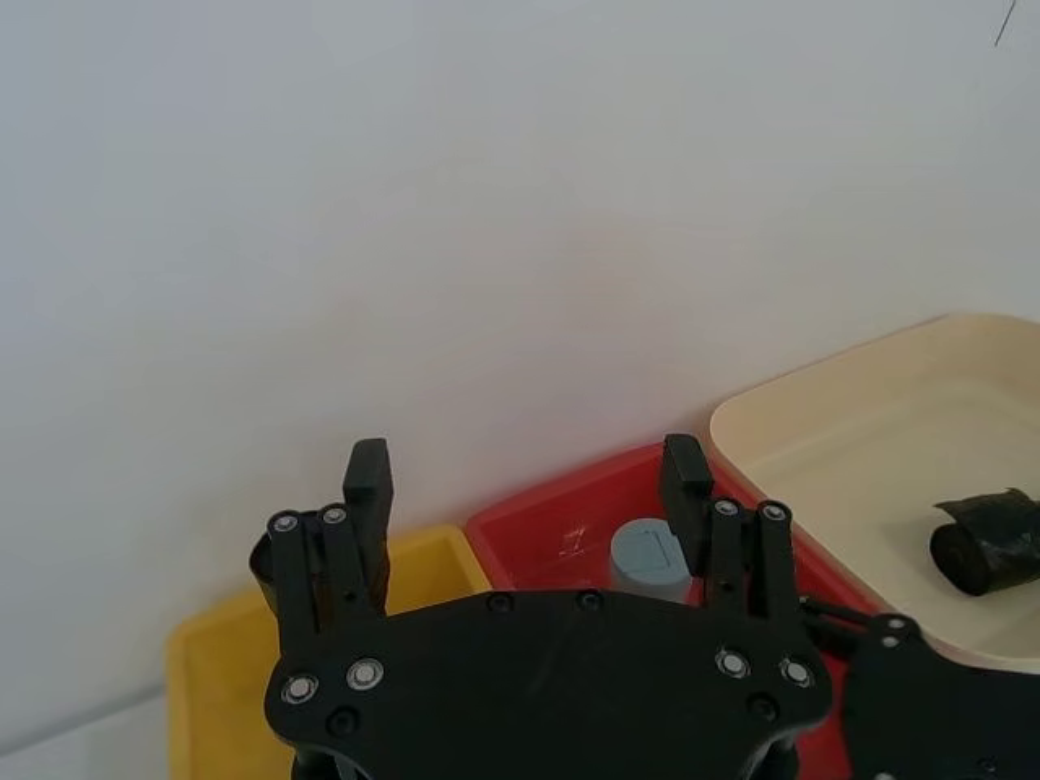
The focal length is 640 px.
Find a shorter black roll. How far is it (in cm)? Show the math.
Position in the image: (985, 545)
Edge pixels: (984, 494), (984, 593)
Size in pixels = 593 - 494 = 99 px
True size ~ 7.2 cm
Distance = focal length * true size / size in pixels = 640 * 7.2 / 99 = 46.5 cm
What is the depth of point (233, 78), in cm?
26.6
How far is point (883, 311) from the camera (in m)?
0.544
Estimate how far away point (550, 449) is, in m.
0.463
